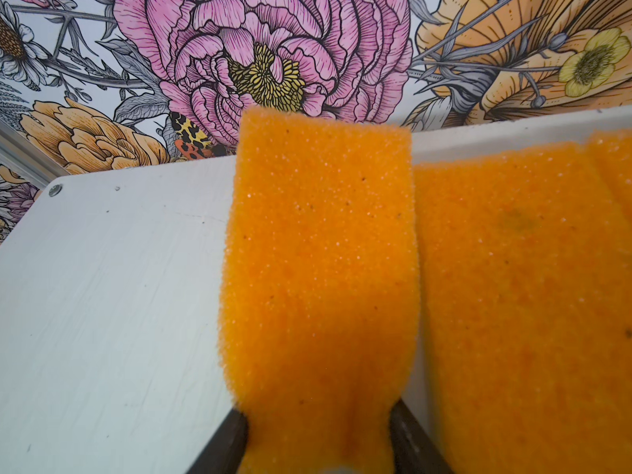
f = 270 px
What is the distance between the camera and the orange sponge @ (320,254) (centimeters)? Approx. 9 cm
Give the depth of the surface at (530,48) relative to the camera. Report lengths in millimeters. Approx. 300 mm
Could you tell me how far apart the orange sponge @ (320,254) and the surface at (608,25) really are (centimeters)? Approx. 41 cm
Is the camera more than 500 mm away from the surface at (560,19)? No
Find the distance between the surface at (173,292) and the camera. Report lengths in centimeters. Approx. 15 cm
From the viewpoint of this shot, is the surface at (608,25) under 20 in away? Yes
